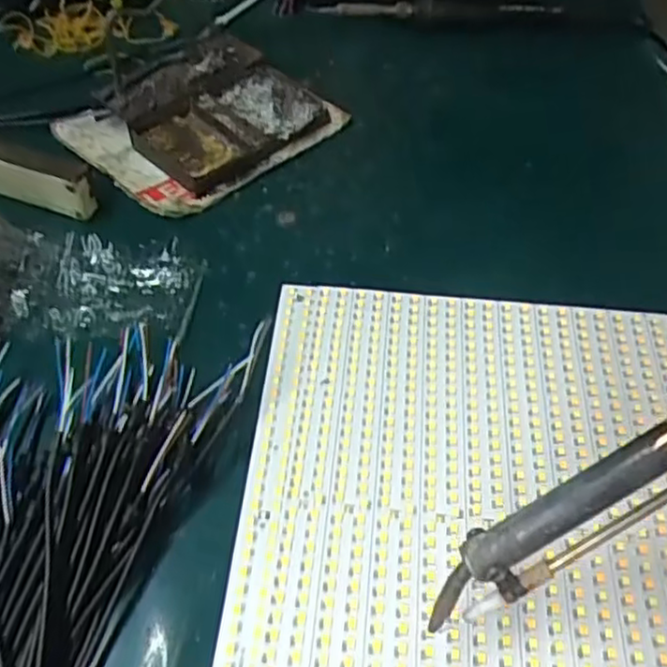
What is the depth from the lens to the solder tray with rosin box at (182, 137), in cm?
43.6
